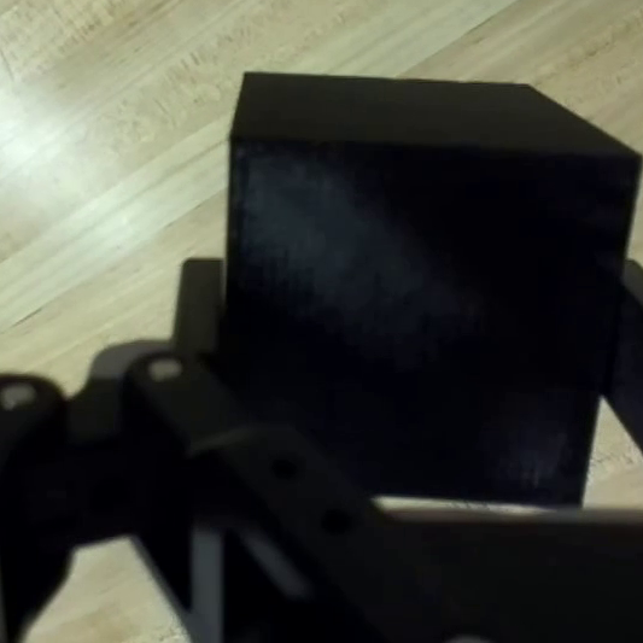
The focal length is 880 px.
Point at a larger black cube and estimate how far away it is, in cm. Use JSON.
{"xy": [433, 194], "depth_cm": 14.0}
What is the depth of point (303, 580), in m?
0.079
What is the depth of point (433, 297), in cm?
14.5
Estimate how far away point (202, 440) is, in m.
0.099
